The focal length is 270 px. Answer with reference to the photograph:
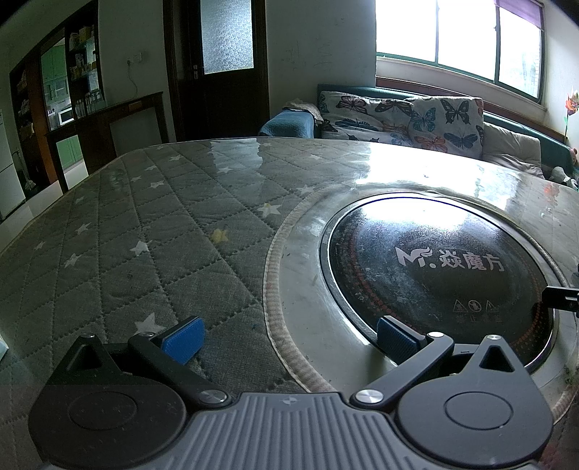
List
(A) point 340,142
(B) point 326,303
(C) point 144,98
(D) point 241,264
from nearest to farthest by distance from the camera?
(B) point 326,303 < (D) point 241,264 < (A) point 340,142 < (C) point 144,98

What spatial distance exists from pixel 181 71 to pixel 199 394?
2.557 metres

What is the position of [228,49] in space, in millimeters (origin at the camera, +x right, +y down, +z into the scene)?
(-564, -1839, 1840)

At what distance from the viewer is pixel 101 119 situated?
54.67 inches

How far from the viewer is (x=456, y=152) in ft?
4.770

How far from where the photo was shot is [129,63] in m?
1.632

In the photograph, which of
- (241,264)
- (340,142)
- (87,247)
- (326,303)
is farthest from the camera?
(340,142)

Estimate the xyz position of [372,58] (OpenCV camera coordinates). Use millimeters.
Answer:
(573, -1406, 1488)

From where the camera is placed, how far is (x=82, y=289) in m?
0.183

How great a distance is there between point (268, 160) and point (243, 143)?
128 mm

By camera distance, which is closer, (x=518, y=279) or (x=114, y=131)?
(x=518, y=279)

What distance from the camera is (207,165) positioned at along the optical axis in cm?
39.2

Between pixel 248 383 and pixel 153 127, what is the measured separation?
253.4 centimetres

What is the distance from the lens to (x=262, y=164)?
380 mm

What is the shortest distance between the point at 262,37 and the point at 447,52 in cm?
180.1

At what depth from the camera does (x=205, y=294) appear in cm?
18.3

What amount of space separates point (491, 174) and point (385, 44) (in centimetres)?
242.8

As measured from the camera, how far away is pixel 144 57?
1611mm

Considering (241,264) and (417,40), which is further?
(417,40)

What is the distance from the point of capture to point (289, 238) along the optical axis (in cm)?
23.4

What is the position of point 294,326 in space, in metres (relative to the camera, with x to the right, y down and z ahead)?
(0.002, 0.044, 0.163)

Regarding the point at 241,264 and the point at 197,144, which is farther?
the point at 197,144

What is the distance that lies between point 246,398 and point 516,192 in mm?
496
